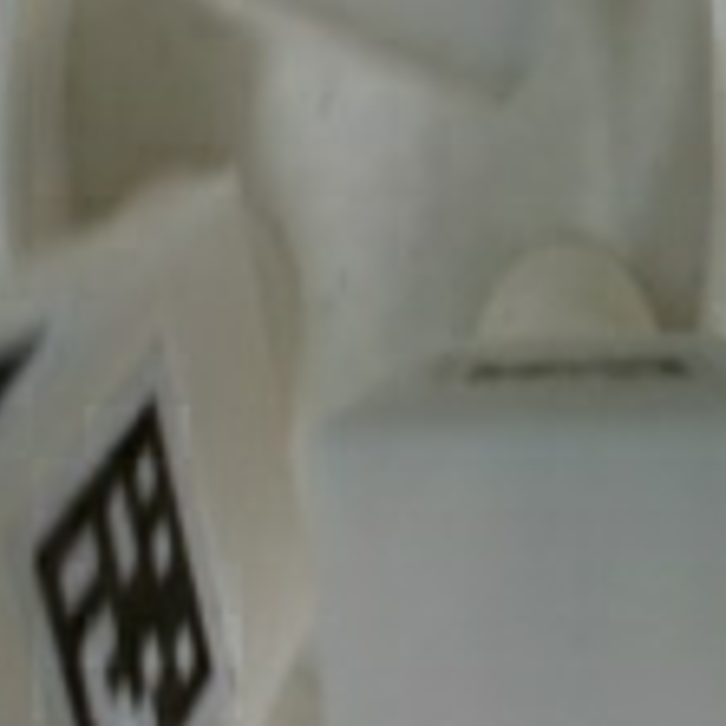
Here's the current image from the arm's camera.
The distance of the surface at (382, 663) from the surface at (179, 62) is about 90 millimetres.
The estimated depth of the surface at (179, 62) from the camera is 152 millimetres.
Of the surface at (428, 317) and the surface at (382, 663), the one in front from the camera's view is the surface at (382, 663).
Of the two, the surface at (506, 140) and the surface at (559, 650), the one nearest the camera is the surface at (559, 650).
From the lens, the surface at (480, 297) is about 153 millimetres away.
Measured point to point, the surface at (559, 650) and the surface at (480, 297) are 83 millimetres apart.
